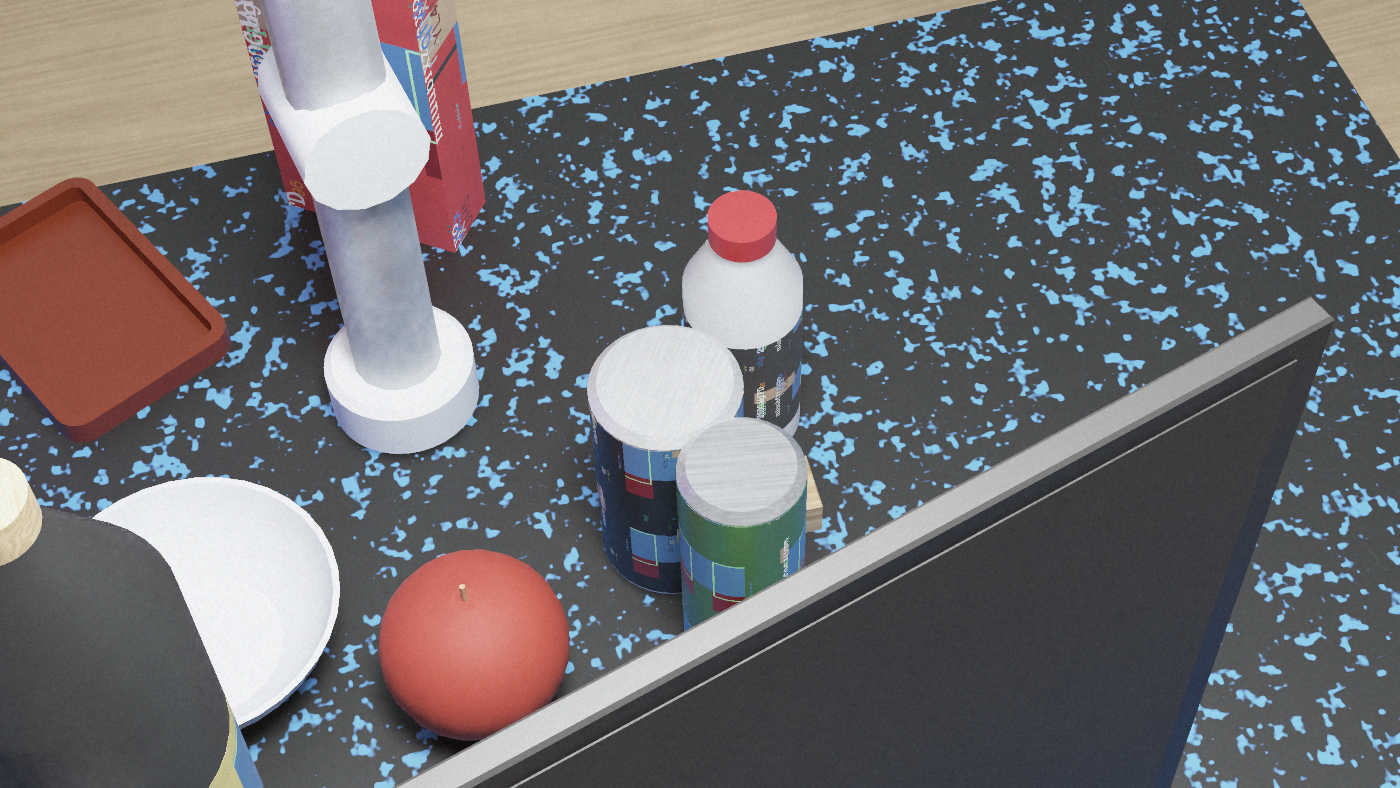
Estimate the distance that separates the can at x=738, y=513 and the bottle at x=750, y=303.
Approximately 0.126 metres
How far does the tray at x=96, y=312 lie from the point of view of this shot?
Approximately 1.071 metres
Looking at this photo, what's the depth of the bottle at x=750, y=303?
Approximately 0.926 metres
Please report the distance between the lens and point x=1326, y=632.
Approximately 0.950 metres
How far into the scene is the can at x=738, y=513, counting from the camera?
Approximately 0.835 metres
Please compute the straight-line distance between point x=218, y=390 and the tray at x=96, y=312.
Approximately 0.083 metres
